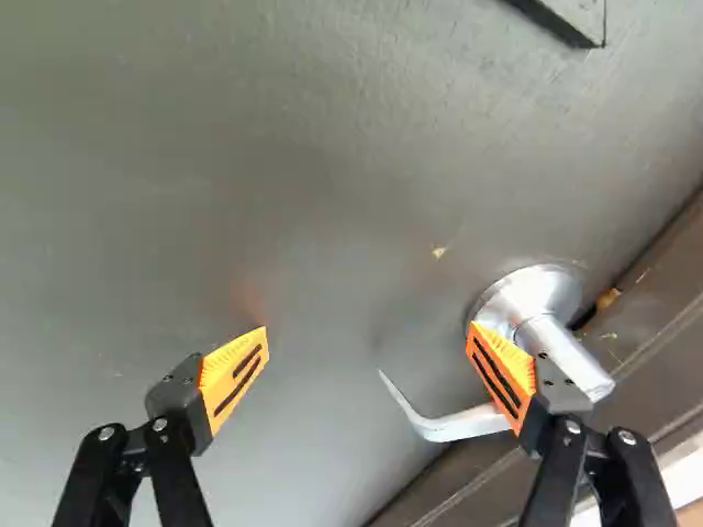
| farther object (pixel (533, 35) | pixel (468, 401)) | pixel (468, 401) |
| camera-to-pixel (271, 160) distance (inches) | 4.6 |
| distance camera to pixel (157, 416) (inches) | 3.9 |
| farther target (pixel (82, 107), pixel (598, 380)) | pixel (598, 380) |
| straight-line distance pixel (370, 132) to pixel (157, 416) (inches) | 5.8 |
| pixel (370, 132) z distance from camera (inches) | 4.6 |
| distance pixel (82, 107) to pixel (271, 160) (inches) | 2.8 |
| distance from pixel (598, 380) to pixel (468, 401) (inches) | 5.2 |
